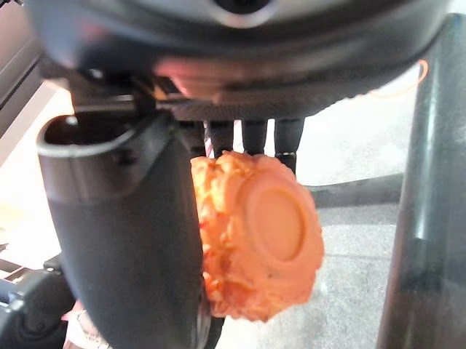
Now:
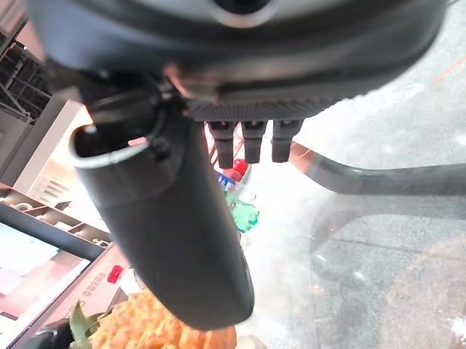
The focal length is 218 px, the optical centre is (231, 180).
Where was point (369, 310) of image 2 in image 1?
[328, 318]
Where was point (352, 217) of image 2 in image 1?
hidden
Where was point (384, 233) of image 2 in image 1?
[333, 242]
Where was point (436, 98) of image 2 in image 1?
[361, 122]
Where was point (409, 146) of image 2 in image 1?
[344, 163]
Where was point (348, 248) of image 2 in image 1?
hidden
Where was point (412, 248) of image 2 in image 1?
[357, 254]
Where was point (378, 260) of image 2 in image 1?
[331, 269]
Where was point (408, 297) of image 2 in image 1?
[359, 301]
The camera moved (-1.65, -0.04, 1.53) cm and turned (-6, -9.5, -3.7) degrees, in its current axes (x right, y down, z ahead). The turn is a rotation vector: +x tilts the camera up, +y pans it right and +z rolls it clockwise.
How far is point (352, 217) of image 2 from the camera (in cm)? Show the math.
In image 1: hidden, so can't triangulate
Depth ≈ 64.2 cm
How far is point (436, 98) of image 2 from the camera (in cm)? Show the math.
In image 1: (361, 122)
Lens distortion: small
Without the rotation = (361, 122) rotated by (6, 9.5, 3.7) degrees = (427, 99)
Parallax in x = 427 - 436 = -9 px, too small to triangulate
Depth ≈ 57.6 cm
